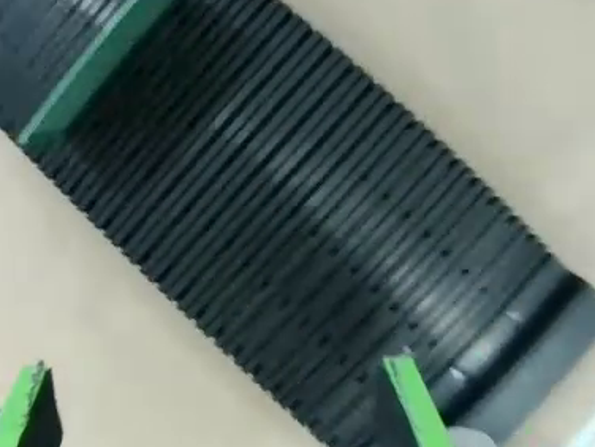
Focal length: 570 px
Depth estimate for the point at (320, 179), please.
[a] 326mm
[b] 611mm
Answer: [a]
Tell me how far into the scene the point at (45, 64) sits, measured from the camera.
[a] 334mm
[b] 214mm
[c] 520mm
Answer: [a]
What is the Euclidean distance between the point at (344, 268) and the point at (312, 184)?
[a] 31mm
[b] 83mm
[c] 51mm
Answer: [c]
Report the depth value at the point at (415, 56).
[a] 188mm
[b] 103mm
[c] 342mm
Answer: [c]
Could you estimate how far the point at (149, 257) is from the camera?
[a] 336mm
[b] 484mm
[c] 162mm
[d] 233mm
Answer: [a]
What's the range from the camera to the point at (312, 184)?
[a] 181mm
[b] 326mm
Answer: [b]
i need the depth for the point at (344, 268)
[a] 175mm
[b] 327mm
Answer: [b]
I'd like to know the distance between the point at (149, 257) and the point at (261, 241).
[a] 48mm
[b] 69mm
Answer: [b]
